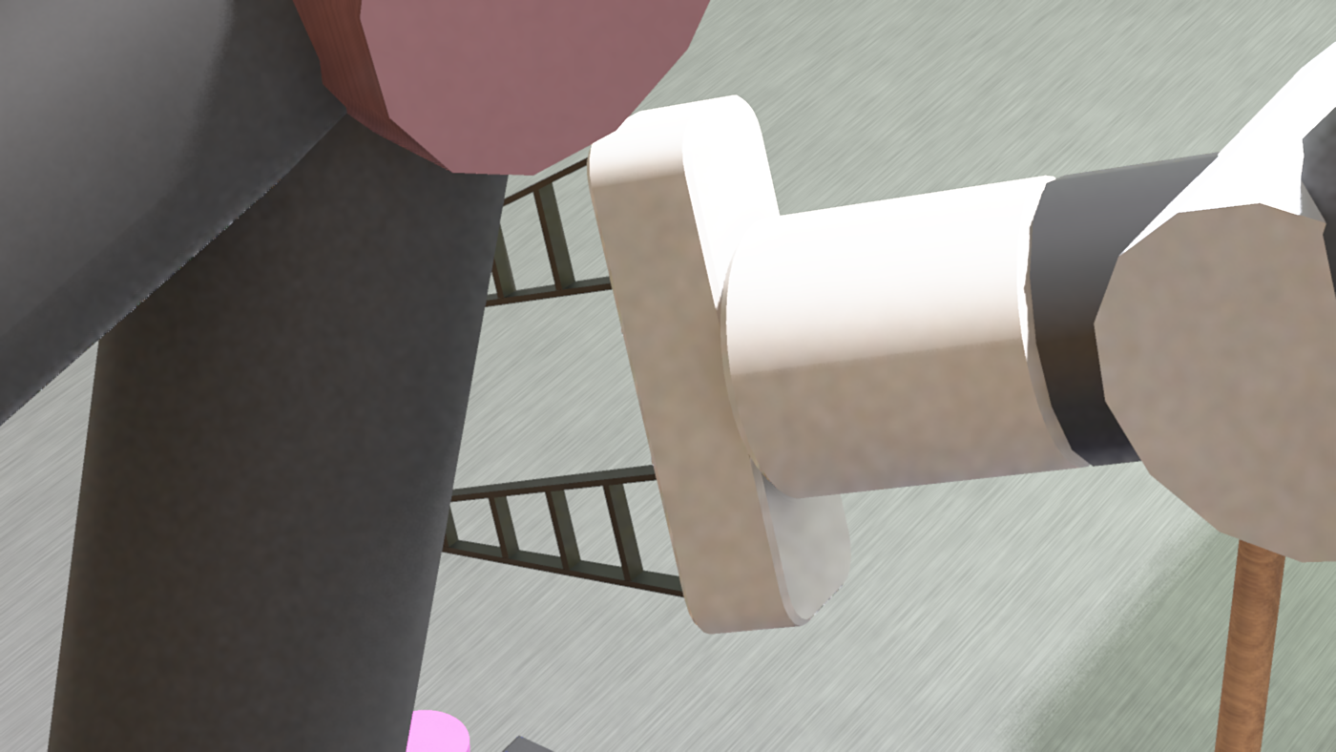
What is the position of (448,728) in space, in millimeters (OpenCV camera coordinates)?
(-69, 111, 967)

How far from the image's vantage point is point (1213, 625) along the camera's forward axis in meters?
2.150

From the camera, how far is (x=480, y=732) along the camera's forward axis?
2073 millimetres

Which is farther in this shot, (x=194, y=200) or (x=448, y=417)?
(x=448, y=417)

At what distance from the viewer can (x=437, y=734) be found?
3.165 ft

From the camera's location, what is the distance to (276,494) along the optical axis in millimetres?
556

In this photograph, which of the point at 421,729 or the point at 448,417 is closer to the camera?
the point at 448,417

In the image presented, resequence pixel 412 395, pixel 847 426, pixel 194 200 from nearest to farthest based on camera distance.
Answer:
pixel 194 200 → pixel 412 395 → pixel 847 426

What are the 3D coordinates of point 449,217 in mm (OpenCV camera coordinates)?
(-39, -28, 547)

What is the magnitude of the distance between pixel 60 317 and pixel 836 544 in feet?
1.087

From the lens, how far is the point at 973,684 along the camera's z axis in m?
2.104

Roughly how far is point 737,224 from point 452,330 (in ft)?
0.661

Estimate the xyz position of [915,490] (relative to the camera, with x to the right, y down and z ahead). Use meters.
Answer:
(0.185, 0.086, 2.282)

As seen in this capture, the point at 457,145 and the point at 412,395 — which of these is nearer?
the point at 457,145

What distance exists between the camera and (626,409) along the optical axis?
2.372m

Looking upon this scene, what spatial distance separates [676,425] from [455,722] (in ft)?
0.816

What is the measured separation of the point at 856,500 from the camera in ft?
7.461

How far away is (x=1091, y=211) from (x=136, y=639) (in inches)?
9.86

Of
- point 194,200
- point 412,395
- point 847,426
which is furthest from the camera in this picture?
point 847,426

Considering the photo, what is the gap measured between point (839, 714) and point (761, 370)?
4.519 ft

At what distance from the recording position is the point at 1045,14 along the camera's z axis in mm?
2875

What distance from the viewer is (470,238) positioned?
555 mm

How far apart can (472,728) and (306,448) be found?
1.541 m
